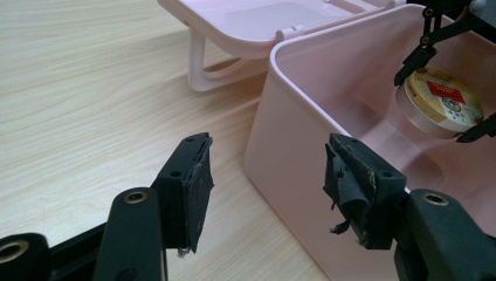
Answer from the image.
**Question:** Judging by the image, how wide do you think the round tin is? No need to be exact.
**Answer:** 65 millimeters

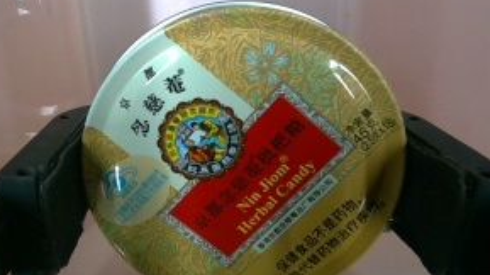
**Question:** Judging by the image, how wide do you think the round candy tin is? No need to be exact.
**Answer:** 63 millimeters

